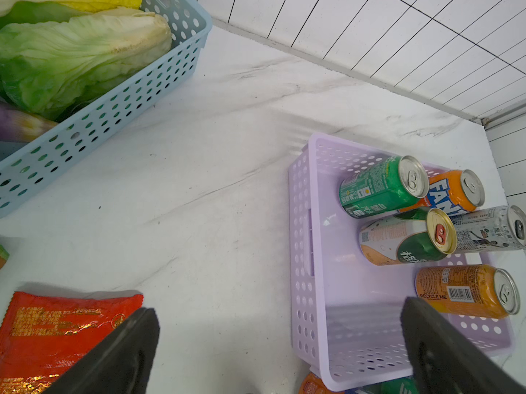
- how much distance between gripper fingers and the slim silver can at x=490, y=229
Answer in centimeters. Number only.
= 38.3
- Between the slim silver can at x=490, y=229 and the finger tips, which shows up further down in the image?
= the finger tips
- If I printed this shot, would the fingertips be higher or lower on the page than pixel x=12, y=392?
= higher
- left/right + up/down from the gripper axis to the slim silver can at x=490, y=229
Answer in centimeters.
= right: 30.3, then down: 12.1
